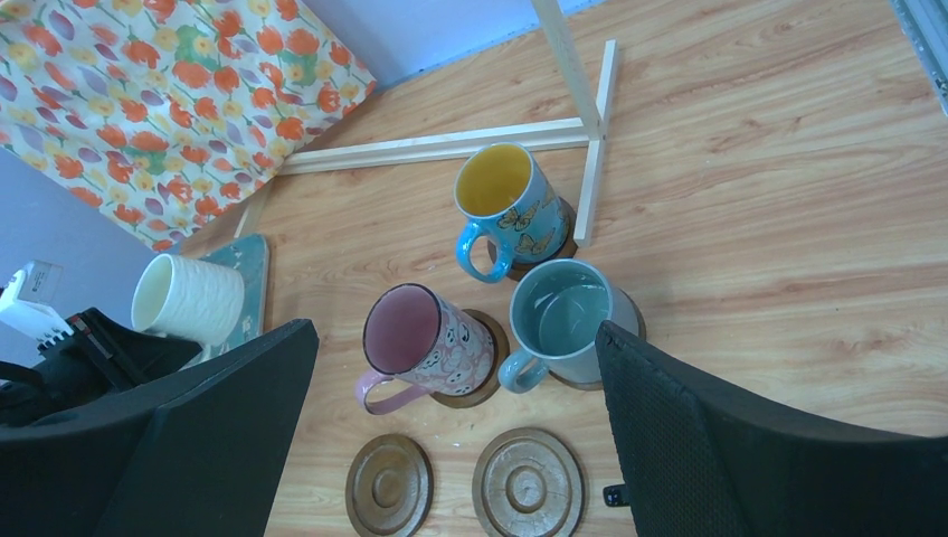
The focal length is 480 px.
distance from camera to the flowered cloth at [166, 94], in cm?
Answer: 64.1 centimeters.
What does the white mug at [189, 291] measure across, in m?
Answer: 0.118 meters.
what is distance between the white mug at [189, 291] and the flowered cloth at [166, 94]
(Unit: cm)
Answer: 30.5 centimeters.
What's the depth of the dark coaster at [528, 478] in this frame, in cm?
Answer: 45.2 centimeters.
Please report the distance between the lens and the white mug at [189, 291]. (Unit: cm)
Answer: 51.8 centimeters.
